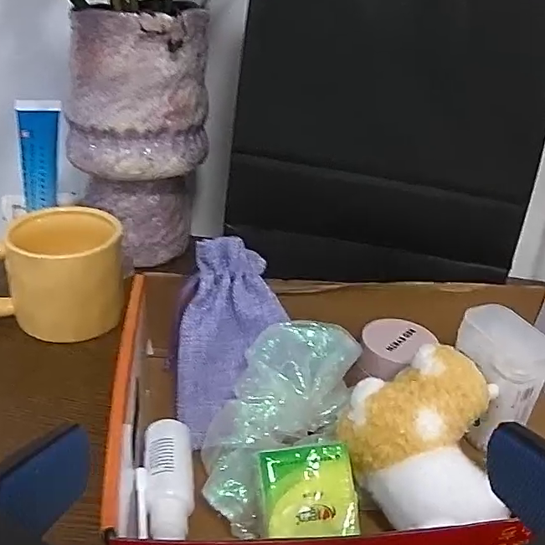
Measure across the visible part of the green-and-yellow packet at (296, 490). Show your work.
Real size: about 4.9 cm
Endpoints: (259, 493), (354, 487)
Apparent size = sqrt((354 - 259)^2 + (493 - 487)^2) = 95 px
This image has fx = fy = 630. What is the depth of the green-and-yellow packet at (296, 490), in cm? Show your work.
Distance = focal length * real size / apparent size = 630 * 4.9 / 95 = 32.5 cm
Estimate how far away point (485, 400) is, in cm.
36.1
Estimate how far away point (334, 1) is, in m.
0.448
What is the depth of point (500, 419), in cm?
38.7
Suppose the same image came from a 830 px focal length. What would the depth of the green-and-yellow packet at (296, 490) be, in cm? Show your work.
Distance = focal length * real size / apparent size = 830 * 4.9 / 95 = 42.8 cm
